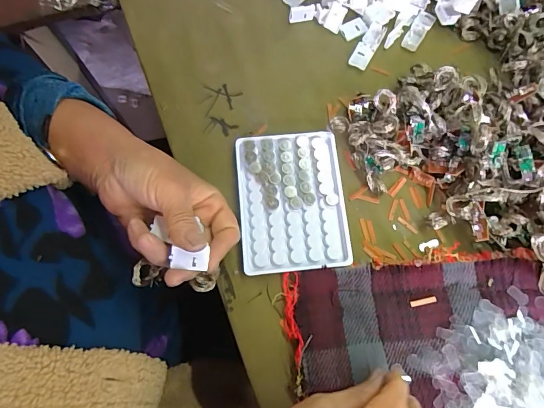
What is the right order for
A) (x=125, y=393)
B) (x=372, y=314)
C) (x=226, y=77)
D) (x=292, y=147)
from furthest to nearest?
(x=226, y=77), (x=292, y=147), (x=372, y=314), (x=125, y=393)

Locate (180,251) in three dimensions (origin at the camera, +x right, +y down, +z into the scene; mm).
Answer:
(-65, 34, 283)

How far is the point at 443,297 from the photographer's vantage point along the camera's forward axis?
0.313m

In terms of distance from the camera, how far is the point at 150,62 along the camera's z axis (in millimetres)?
414

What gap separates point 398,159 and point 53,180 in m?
0.293

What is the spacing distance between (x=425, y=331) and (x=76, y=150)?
0.315m

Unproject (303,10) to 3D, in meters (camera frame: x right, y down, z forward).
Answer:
(0.034, -0.206, 0.413)

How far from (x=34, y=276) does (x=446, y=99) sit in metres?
0.370

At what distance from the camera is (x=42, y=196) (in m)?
0.306

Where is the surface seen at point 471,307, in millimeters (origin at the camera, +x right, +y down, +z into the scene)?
(163, 84, 311)

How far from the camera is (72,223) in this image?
335 millimetres

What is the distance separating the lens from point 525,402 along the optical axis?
0.924ft

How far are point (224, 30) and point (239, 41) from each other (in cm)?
1.9

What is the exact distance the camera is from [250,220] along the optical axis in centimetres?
35.1

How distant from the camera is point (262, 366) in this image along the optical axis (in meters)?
0.319

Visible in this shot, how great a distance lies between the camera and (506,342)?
29.8cm

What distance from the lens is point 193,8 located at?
1.432 ft

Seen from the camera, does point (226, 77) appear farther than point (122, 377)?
Yes

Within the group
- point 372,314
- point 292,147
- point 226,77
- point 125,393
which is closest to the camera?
point 125,393

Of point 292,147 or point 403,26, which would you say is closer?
point 292,147

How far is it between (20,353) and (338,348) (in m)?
0.214

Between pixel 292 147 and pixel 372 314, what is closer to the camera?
pixel 372 314

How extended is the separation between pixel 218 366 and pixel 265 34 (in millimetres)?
388
